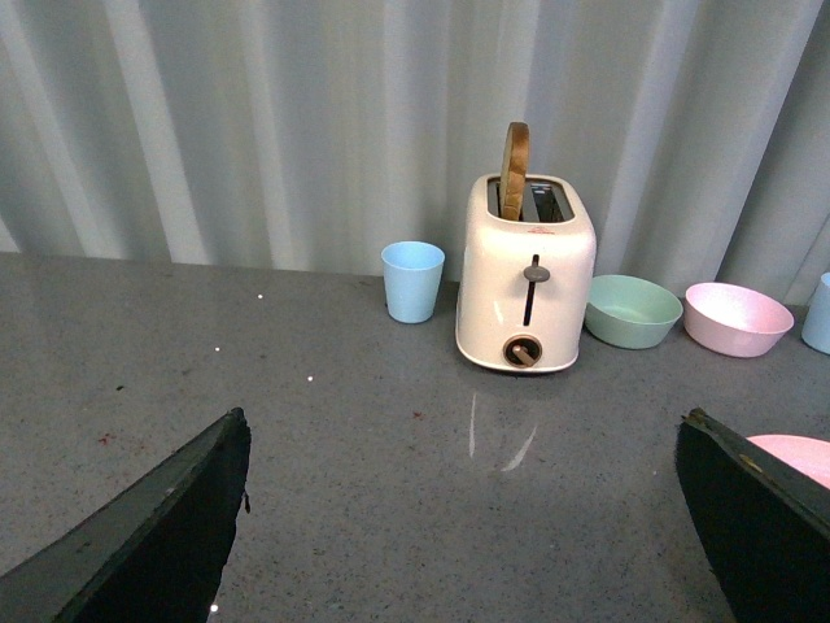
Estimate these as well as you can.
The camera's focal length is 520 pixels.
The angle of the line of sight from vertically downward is 59°.
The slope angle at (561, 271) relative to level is 82°.
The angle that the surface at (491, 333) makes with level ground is 90°.
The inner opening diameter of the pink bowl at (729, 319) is 12 centimetres.
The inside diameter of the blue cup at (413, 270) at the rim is 7 centimetres.
